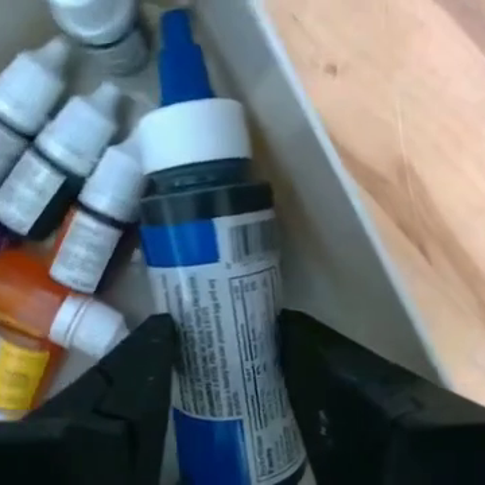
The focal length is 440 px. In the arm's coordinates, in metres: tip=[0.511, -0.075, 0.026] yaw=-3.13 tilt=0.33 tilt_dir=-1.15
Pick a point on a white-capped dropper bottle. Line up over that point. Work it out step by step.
White-capped dropper bottle: at (34, 200)
Spot straight below the gripper: (222, 323)
Offset right in the image: about -0.049 m
Offset up in the image: about 0.031 m
Image right, in the arm's axes = (cos(yaw), sin(yaw)) = (cos(-3.13), sin(-3.13)) = (-1.000, -0.012)
Image up, in the arm's axes = (-sin(yaw), cos(yaw)) = (0.012, -1.000)
Move = offset right * image right + offset up * image up = -0.049 * (-1.000, -0.012) + 0.031 * (0.012, -1.000) = (0.049, -0.030) m
New position = tip + move = (0.511, -0.075) + (0.049, -0.030) = (0.560, -0.105) m
Length of the move = sqrt(0.049^2 + (-0.030)^2) = 0.057 m
Lined up to begin with (within 0.02 m)? 0.057 >= 0.02, so no
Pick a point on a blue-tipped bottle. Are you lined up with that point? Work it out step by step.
Blue-tipped bottle: at (208, 209)
Spot straight below the gripper: (222, 323)
Offset right in the image: about -0.002 m
Offset up in the image: about 0.027 m
Image right, in the arm's axes = (cos(yaw), sin(yaw)) = (cos(-3.13), sin(-3.13)) = (-1.000, -0.012)
Image up, in the arm's axes = (-sin(yaw), cos(yaw)) = (0.012, -1.000)
Move = offset right * image right + offset up * image up = -0.002 * (-1.000, -0.012) + 0.027 * (0.012, -1.000) = (0.002, -0.027) m
New position = tip + move = (0.511, -0.075) + (0.002, -0.027) = (0.513, -0.102) m
Length of the move = sqrt(0.002^2 + (-0.027)^2) = 0.027 m
Lined up (within 0.02 m)? 0.027 >= 0.02, so no
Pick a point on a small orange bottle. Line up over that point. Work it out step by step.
Small orange bottle: at (31, 303)
Spot straight below the gripper: (222, 323)
Offset right in the image: about -0.049 m
Offset up in the image: about 0.004 m
Image right, in the arm's axes = (cos(yaw), sin(yaw)) = (cos(-3.13), sin(-3.13)) = (-1.000, -0.012)
Image up, in the arm's axes = (-sin(yaw), cos(yaw)) = (0.012, -1.000)
Move = offset right * image right + offset up * image up = -0.049 * (-1.000, -0.012) + 0.004 * (0.012, -1.000) = (0.049, -0.003) m
New position = tip + move = (0.511, -0.075) + (0.049, -0.003) = (0.560, -0.078) m
Length of the move = sqrt(0.049^2 + (-0.003)^2) = 0.049 m
Lined up to begin with (within 0.02 m)? 0.049 >= 0.02, so no
